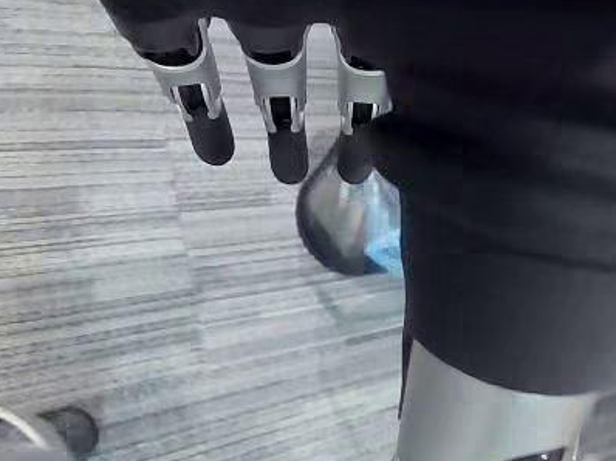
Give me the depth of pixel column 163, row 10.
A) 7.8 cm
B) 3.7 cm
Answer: A
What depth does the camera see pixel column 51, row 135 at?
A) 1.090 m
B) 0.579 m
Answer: B
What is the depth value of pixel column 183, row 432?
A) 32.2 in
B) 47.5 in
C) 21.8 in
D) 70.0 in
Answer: C
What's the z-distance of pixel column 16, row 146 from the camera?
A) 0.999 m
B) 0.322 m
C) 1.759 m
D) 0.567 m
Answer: D
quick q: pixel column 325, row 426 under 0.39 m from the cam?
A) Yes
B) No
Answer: B
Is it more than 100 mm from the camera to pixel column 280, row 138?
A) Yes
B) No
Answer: A
